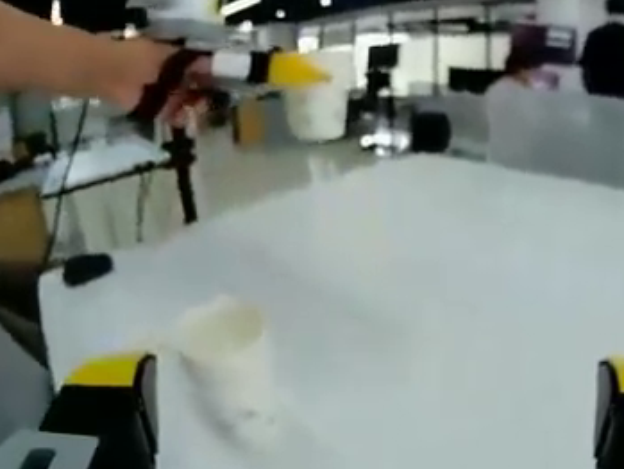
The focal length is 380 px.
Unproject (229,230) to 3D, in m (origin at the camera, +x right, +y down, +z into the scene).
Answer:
(-0.160, -0.007, 0.723)

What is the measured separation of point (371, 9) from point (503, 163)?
5.04 m

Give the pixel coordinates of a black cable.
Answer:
(77, 272)

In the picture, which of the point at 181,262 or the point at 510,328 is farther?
the point at 181,262

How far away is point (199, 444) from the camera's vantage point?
0.28 metres

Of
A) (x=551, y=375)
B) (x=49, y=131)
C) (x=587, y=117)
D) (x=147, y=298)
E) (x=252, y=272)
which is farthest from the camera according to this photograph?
(x=49, y=131)

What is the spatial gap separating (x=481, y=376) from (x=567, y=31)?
3100 millimetres

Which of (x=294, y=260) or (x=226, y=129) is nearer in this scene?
(x=294, y=260)

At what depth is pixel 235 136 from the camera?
5.43 m

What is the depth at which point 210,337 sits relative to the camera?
28.0 cm

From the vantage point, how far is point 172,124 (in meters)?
0.36

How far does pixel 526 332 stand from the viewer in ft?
1.20

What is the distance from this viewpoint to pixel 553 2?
3.44m

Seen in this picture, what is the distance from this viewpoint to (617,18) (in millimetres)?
1408

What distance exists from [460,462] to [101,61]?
0.47 metres

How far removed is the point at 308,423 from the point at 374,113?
17.568 feet

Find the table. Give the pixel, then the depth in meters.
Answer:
(463, 299), 0.446 meters

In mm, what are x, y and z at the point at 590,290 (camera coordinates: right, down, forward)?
(372, 88, 408)

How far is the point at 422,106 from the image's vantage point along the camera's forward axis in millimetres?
4493
